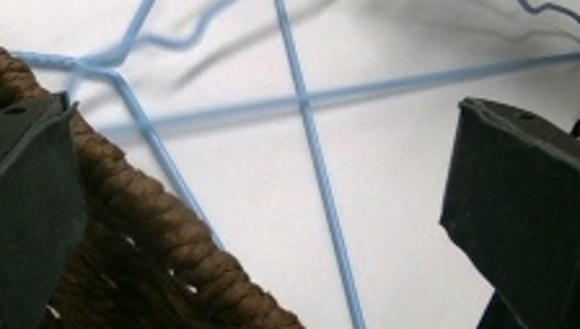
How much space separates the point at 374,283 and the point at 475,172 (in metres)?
0.164

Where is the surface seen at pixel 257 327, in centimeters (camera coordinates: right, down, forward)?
(-0.6, 3.0, 10.3)

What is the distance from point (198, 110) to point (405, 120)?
12.4 centimetres

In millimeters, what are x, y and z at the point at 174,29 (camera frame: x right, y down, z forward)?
(-62, -72, 299)

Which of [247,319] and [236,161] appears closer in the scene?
[247,319]

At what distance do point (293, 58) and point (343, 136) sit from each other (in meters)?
0.054

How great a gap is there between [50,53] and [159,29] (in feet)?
0.195

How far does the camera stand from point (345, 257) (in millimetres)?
263

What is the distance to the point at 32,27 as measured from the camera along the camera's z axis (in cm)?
26.3

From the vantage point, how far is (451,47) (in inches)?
15.27

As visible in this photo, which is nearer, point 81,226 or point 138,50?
point 81,226

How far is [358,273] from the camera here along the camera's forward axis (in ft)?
0.864

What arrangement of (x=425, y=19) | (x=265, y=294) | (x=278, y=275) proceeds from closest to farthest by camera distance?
1. (x=265, y=294)
2. (x=278, y=275)
3. (x=425, y=19)

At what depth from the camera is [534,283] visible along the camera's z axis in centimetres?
9.2

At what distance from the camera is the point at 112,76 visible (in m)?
0.264

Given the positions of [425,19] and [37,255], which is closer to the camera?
[37,255]

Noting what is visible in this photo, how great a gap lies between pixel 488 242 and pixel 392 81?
0.251 metres

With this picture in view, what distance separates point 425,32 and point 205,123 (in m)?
0.184

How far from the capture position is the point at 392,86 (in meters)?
0.343

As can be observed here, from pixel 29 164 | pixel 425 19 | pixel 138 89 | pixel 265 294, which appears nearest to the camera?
pixel 29 164

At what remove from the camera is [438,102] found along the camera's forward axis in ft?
1.156

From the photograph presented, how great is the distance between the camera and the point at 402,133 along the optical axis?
1.070 ft

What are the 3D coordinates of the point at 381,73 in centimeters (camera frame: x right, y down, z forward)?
(5.4, -5.4, 34.6)
